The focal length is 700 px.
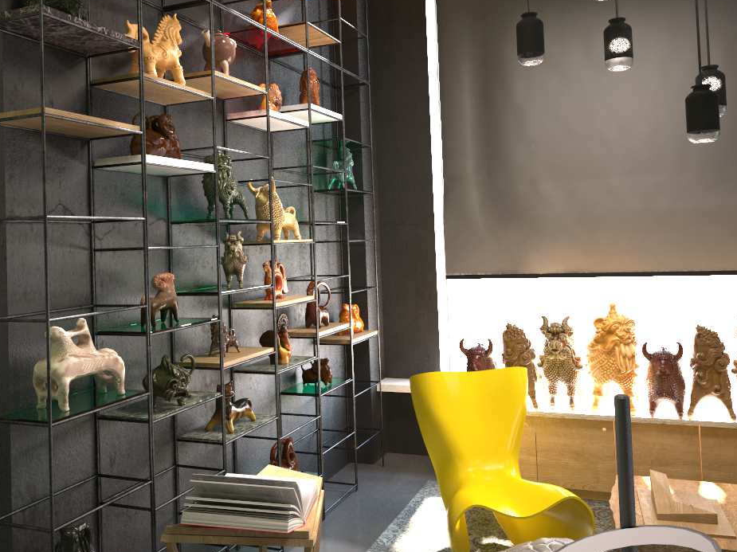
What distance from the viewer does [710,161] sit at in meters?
4.51

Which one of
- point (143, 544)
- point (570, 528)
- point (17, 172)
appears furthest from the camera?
point (570, 528)

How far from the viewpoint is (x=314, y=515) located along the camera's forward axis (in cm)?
282

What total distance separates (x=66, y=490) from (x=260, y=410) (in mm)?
1453

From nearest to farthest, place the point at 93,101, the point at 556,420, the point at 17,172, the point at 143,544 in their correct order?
1. the point at 17,172
2. the point at 93,101
3. the point at 143,544
4. the point at 556,420

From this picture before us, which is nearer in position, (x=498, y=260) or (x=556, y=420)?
(x=556, y=420)

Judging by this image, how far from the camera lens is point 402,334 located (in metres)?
5.35

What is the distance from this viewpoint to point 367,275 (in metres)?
5.13

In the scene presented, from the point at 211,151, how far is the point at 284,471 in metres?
1.62

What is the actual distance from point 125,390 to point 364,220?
2644 millimetres

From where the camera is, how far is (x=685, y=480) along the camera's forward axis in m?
3.76

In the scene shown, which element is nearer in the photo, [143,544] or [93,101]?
[93,101]

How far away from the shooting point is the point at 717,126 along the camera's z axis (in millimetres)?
2808

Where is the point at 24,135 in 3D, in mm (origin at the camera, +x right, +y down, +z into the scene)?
(-1249, -510, 2506)

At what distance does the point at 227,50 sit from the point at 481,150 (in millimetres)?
2289

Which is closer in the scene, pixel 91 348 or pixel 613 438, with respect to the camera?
pixel 91 348

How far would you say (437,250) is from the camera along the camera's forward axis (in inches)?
207

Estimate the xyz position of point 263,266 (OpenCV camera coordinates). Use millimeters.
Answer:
(-574, -53, 3846)

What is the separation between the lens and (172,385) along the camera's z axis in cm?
286

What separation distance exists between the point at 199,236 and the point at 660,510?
2488 mm

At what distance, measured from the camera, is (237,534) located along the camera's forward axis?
8.48ft

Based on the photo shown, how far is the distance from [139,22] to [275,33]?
113cm

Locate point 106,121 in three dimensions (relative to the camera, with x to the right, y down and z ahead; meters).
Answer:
(-0.96, -0.56, 2.53)
